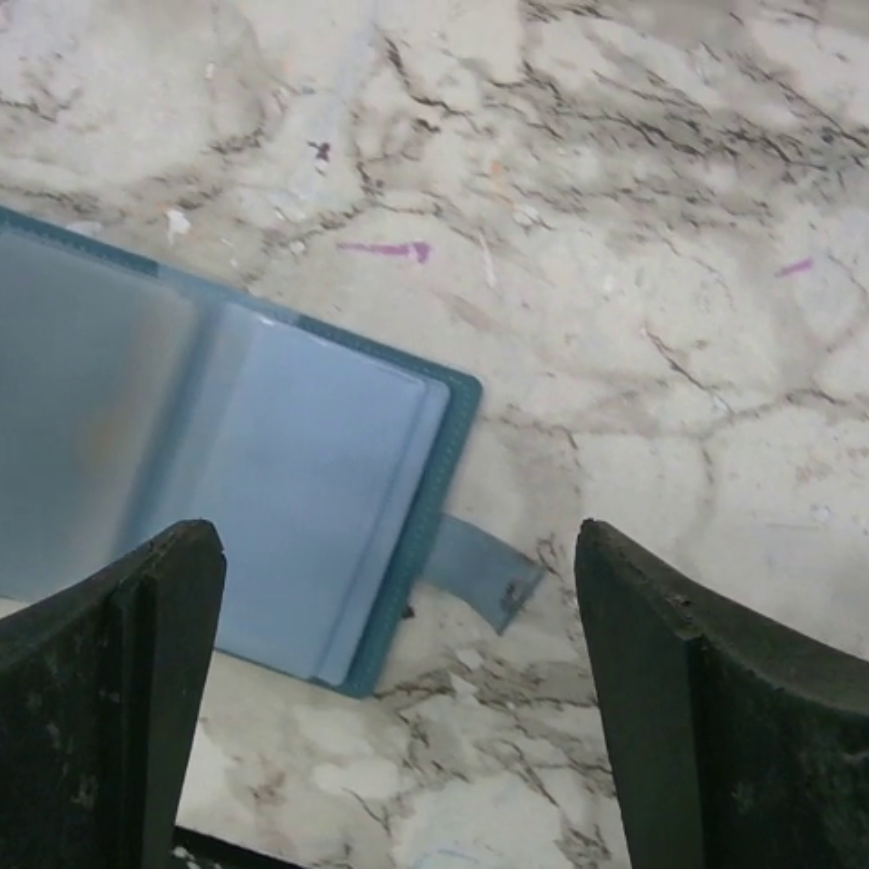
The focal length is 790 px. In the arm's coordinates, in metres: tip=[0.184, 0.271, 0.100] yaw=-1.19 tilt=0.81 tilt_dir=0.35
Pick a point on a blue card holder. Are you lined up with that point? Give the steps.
Blue card holder: at (84, 399)
Where the gripper would land if lowered straight down: (398, 483)
Error right in the picture ≈ -0.089 m
Error up in the picture ≈ 0.026 m
Picture right, in the arm's axes = (cos(yaw), sin(yaw)) = (cos(-1.19), sin(-1.19)) = (0.372, -0.928)
Picture up, in the arm's axes = (-sin(yaw), cos(yaw)) = (0.928, 0.372)
Move = error right × picture right + error up × picture up = -0.089 × (0.372, -0.928) + 0.026 × (0.928, 0.372) = (-0.009, 0.092) m
New position = tip + move = (0.184, 0.271) + (-0.009, 0.092) = (0.175, 0.363) m
Distance to move = √((-0.009)² + 0.092²) = 0.092 m
Lined up (within 0.02 m)? 0.092 ≥ 0.02, so no
